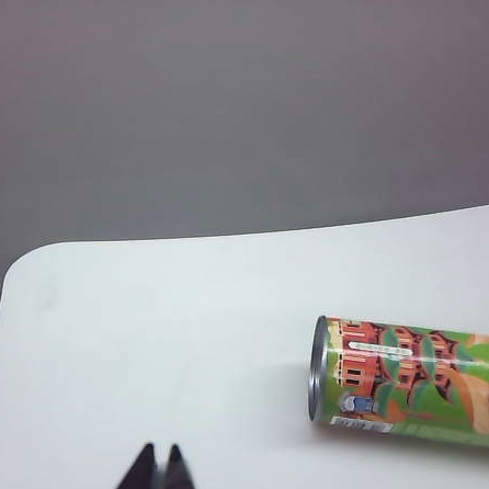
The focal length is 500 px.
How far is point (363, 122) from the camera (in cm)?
81.3
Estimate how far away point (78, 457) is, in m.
0.30
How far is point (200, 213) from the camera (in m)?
0.87
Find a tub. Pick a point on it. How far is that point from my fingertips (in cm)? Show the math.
Where the fingertips would meet: at (159, 463), depth ≈ 9.5 cm
Tub: at (434, 384), depth ≈ 27.4 cm
Ahead = object depth - fingertip depth = 27.4 - 9.5 = 17.9 cm
Right of the fingertips ≈ 13.4 cm
Down from the fingertips ≈ 2.8 cm
Distance = √(ahead² + right² + down²) = √(17.9² + 13.4² + 2.8²) = 22.5 cm
